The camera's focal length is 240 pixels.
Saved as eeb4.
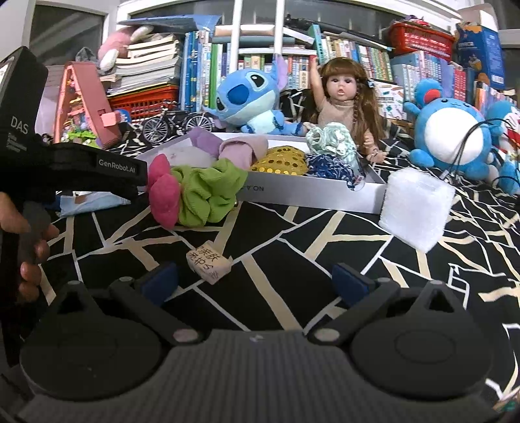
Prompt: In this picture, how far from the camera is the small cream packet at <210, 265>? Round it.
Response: Approximately 15 centimeters.

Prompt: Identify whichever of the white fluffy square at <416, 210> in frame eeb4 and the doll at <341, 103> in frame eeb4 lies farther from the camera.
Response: The more distant is the doll.

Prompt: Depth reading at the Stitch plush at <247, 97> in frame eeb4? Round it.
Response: Its depth is about 47 centimeters.

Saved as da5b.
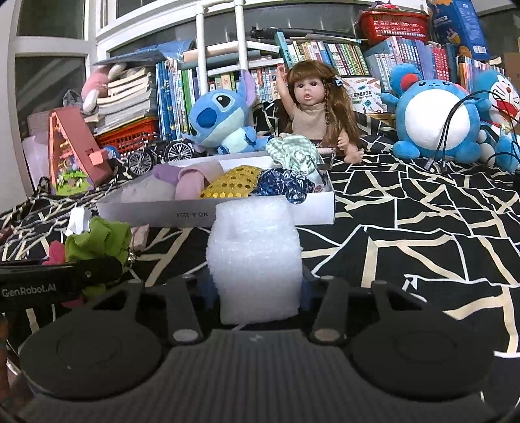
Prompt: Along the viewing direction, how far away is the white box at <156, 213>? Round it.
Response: 27 centimeters from the camera.

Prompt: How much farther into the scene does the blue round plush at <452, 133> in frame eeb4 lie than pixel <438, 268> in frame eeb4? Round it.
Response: Depth difference is 22 centimeters.

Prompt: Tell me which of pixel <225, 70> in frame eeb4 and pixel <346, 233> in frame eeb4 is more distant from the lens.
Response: That would be pixel <225, 70> in frame eeb4.

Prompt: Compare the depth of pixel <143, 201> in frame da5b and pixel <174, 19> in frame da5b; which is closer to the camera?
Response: That would be pixel <143, 201> in frame da5b.

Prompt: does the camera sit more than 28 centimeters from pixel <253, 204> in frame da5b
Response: no

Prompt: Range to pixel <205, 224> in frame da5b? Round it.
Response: It's roughly 26 centimeters from the lens.

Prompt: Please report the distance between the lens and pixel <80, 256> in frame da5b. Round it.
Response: It's 15 centimeters away.

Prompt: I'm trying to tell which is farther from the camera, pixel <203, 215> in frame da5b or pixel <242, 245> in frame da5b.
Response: I'd go with pixel <203, 215> in frame da5b.

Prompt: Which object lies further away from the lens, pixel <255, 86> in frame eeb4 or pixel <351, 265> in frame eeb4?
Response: That would be pixel <255, 86> in frame eeb4.

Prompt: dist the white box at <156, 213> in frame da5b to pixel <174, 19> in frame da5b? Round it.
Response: roughly 82 centimeters

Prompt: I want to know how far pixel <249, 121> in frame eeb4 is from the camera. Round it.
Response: 51 centimeters.

